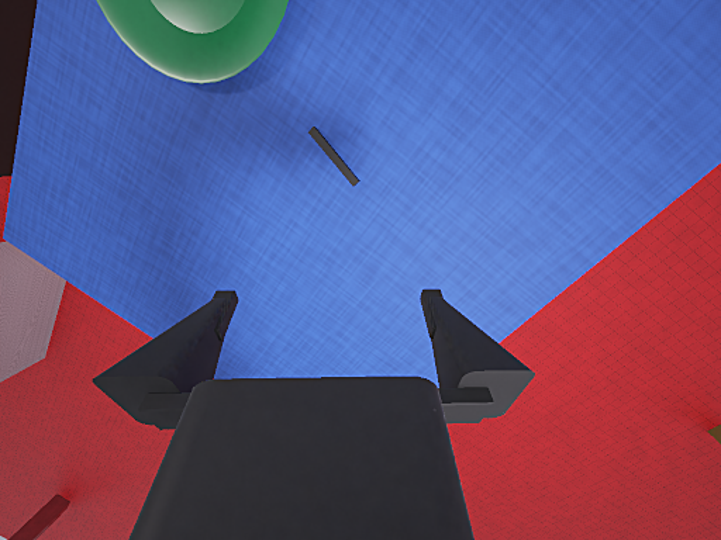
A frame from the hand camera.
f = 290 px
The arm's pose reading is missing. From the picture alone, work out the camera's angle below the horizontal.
67 deg
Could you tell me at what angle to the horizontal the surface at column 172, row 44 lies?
17 deg
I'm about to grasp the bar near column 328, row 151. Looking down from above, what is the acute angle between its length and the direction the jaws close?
48 deg
